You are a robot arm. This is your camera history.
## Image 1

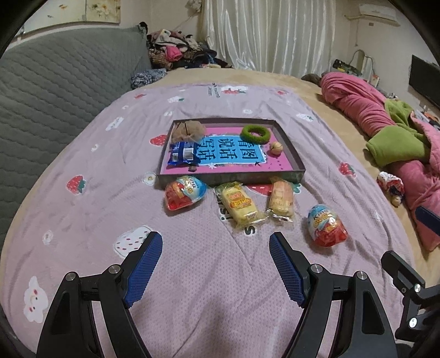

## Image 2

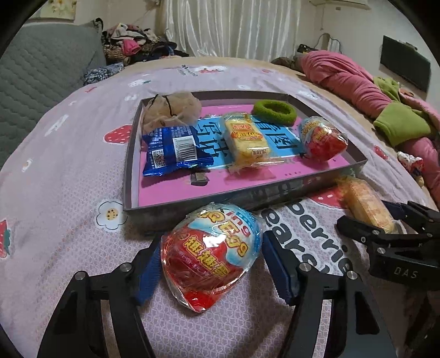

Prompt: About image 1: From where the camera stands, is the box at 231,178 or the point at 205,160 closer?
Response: the box at 231,178

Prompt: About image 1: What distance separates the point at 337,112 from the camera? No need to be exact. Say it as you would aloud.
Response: seventy centimetres

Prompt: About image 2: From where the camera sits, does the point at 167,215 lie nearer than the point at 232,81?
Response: yes

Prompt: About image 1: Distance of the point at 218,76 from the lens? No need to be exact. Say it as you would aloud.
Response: one hundred one centimetres

